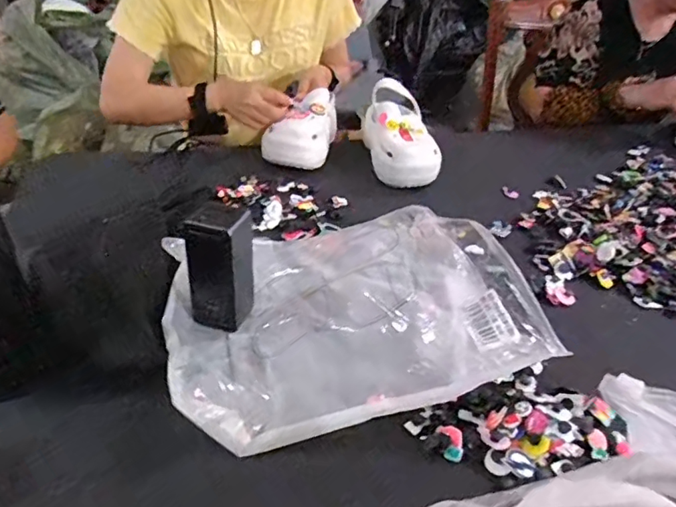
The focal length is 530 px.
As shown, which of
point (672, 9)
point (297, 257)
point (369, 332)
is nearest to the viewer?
point (369, 332)

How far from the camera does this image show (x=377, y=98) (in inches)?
35.62

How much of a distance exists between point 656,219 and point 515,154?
2.051ft

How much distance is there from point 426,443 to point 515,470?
0.075m

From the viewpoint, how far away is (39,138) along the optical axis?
120.1 centimetres

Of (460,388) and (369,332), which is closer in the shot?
(460,388)

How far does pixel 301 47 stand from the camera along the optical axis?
3.276 ft

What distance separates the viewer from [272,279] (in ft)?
2.062

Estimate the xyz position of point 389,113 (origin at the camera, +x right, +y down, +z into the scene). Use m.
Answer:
(0.087, -0.239, 0.897)

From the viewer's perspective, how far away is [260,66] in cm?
99.8

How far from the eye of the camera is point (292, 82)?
3.367 ft

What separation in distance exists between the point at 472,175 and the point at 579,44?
41.4 centimetres

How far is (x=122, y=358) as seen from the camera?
1.638ft

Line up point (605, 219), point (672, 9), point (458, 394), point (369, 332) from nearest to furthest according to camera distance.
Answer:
point (458, 394) < point (369, 332) < point (605, 219) < point (672, 9)

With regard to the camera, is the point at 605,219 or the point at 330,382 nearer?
the point at 330,382

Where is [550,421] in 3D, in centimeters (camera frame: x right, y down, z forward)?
(19.0, 15.0, 47.0)

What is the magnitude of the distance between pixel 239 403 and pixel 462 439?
204 mm

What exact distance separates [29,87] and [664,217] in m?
1.994

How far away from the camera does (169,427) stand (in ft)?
1.557

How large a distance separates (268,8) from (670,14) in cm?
88.5

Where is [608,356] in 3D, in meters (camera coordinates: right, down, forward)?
(0.338, 0.129, 0.657)

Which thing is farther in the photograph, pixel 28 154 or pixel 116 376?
pixel 28 154

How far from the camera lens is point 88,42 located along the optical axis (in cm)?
190.0
